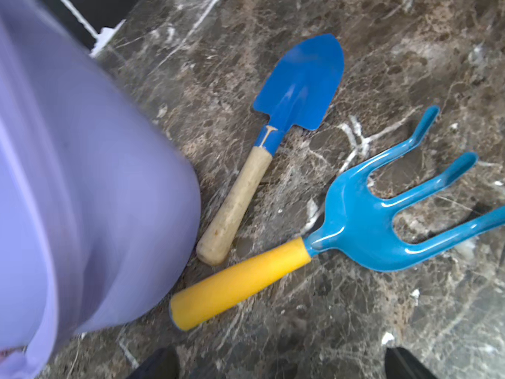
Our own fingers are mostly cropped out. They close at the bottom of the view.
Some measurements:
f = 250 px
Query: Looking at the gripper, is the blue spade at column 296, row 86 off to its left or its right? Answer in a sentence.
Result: The blue spade at column 296, row 86 lies to the gripper's right.
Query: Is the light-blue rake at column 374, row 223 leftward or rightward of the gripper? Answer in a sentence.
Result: Relative to my fingers, the light-blue rake at column 374, row 223 is on my right.
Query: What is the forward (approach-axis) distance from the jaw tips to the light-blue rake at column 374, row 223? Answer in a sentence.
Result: The gripper's remaining advance to be level with the light-blue rake at column 374, row 223 is 8.1 centimeters.
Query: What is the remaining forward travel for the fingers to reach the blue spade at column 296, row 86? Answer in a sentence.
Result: Moving straight along its axis, the tool tip reaches the level of the blue spade at column 296, row 86 after 17.0 centimeters.
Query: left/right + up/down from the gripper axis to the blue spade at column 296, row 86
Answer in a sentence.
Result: Move the gripper 1.4 centimeters to the right and 8.3 centimeters up.
